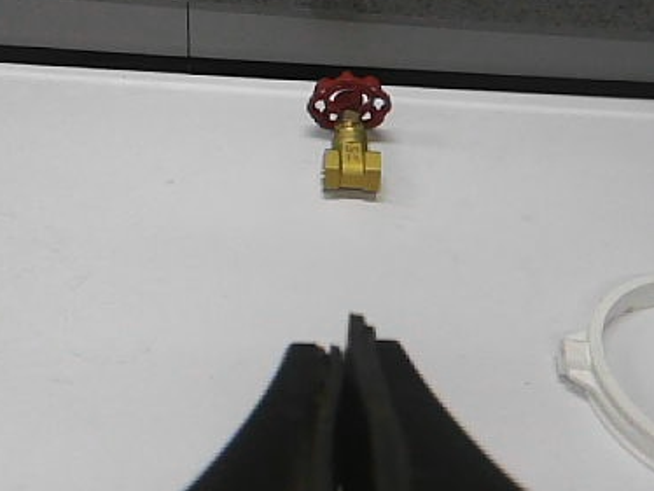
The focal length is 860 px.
[INFO] the spot at x=560, y=173 distance from lens: 54.1 cm
[INFO] more distant: the spot at x=418, y=159 or the spot at x=403, y=329: the spot at x=418, y=159
[INFO] the spot at x=525, y=62 camera range: 59.6 cm
[INFO] the spot at x=214, y=451 z-depth: 38.0 cm
[INFO] estimated depth of the spot at x=576, y=409: 41.1 cm
